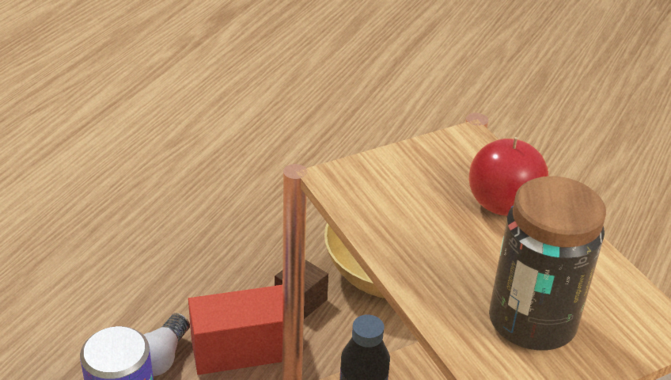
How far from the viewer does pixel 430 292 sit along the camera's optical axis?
75.0cm

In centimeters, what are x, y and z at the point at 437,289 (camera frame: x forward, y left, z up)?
(75.3, -7.9, -7.7)

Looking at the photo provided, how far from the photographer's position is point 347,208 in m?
0.824

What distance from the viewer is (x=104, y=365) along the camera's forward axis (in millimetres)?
923

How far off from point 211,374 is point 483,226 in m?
0.409

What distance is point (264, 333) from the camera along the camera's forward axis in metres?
1.057

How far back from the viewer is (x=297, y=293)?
3.094 feet

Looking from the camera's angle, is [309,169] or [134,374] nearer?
[309,169]

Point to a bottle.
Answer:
[365, 351]

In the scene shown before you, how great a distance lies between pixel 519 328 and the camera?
693 mm

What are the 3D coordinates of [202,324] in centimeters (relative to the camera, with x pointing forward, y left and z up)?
(104.3, 14.3, -14.4)

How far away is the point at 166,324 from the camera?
108.2 cm

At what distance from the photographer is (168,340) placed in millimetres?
1059

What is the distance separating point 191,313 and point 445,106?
0.612 metres

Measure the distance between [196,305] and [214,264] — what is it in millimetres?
151

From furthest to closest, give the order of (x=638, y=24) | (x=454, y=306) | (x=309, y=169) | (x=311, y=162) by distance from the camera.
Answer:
(x=638, y=24) → (x=311, y=162) → (x=309, y=169) → (x=454, y=306)

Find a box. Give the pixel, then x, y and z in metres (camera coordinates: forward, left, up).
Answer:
(236,329), at (1.043, 0.105, -0.149)

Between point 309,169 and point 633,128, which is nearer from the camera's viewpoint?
point 309,169

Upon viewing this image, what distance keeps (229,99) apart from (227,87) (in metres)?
0.033
